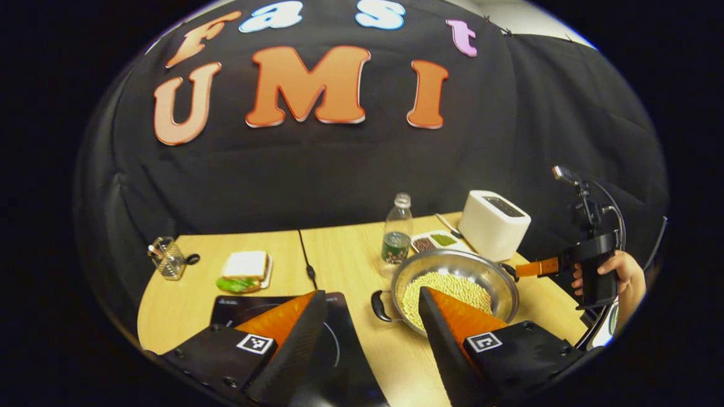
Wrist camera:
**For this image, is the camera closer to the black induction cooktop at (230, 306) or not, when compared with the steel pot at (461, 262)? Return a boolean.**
True

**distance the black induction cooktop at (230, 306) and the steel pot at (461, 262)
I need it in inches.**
19.7 inches.

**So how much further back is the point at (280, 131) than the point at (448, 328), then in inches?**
15.9 inches.

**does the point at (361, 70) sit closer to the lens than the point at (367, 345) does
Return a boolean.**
False

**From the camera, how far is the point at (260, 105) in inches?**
17.2 inches.

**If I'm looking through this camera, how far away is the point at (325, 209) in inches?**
24.6 inches.

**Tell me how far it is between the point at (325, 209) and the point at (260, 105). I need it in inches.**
16.3 inches.

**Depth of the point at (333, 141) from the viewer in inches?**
21.0 inches.

